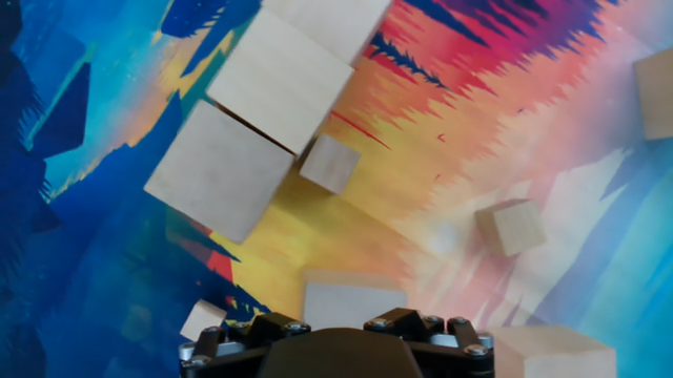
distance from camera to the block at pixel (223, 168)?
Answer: About 0.258m.
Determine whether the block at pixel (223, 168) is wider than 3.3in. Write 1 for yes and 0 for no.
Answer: 0
